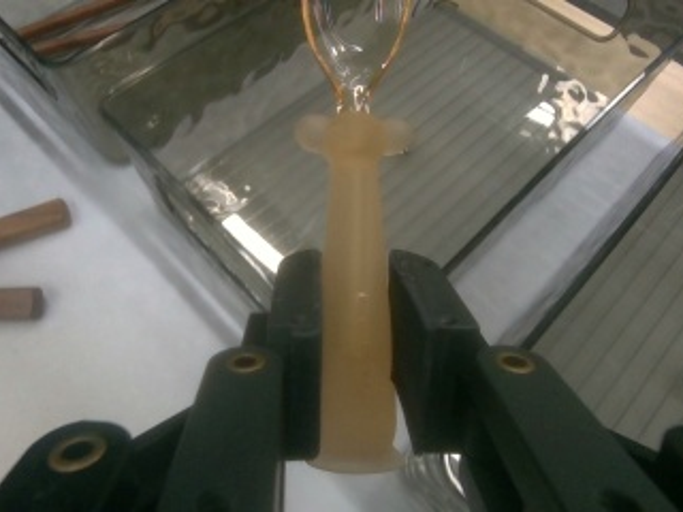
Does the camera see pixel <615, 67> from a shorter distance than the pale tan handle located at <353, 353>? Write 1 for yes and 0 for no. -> 0
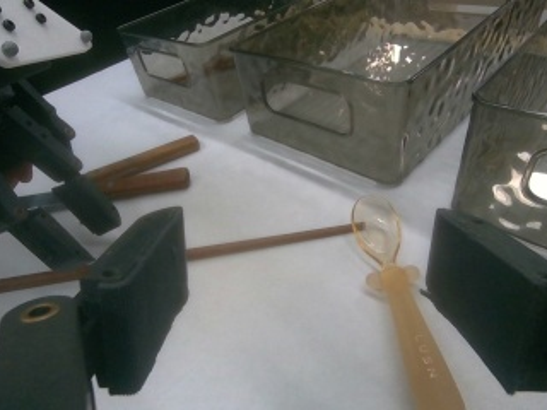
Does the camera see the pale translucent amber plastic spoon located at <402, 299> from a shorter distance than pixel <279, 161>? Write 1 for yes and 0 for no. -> 1
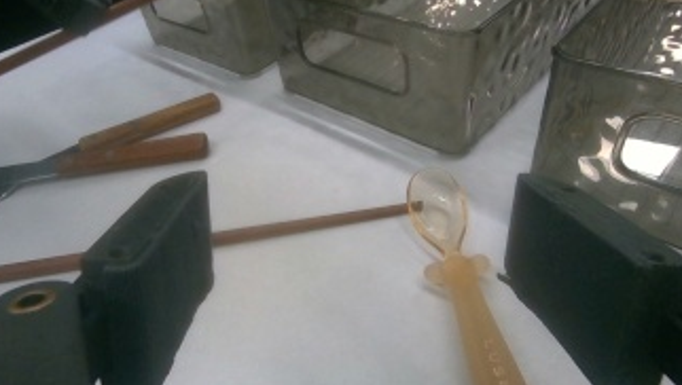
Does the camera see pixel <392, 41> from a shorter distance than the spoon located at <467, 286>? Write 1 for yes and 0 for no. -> 0
